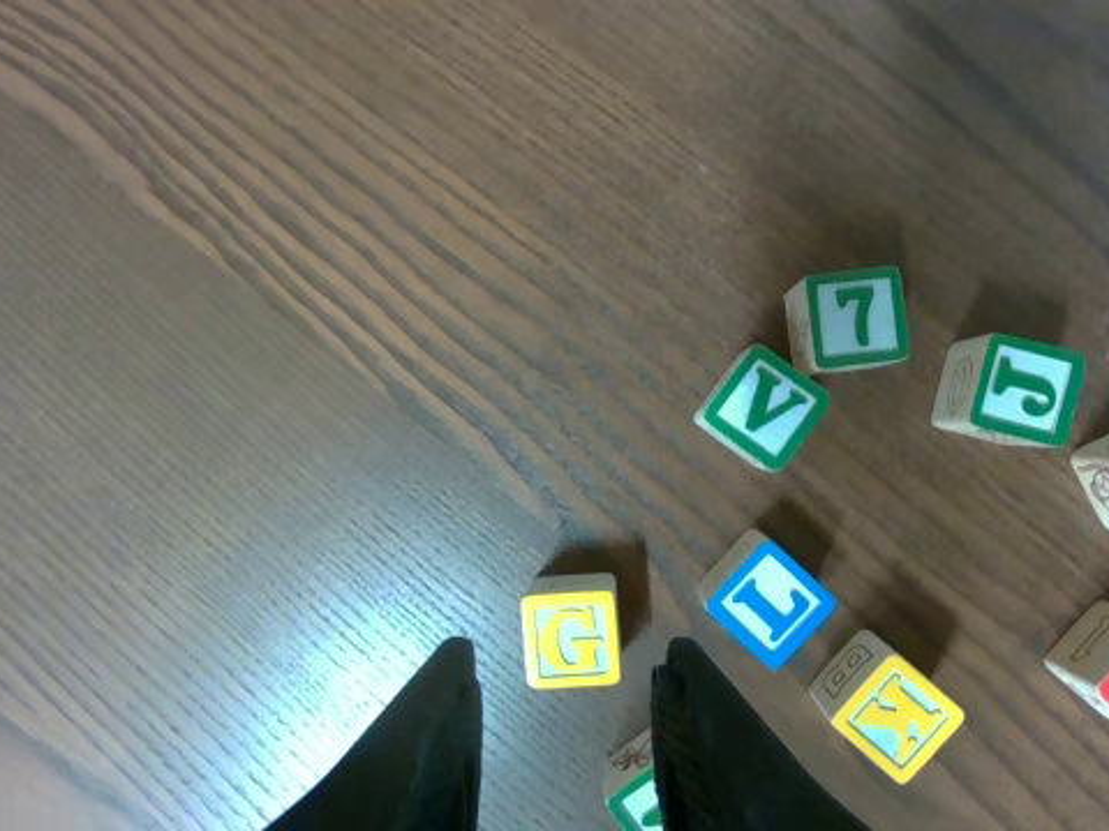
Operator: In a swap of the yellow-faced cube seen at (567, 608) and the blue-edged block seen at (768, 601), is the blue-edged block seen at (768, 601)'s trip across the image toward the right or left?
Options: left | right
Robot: left
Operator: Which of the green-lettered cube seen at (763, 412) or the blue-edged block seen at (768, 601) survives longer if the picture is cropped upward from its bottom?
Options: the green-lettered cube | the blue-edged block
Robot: the green-lettered cube
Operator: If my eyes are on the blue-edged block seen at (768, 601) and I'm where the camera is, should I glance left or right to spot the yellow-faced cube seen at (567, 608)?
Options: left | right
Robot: left
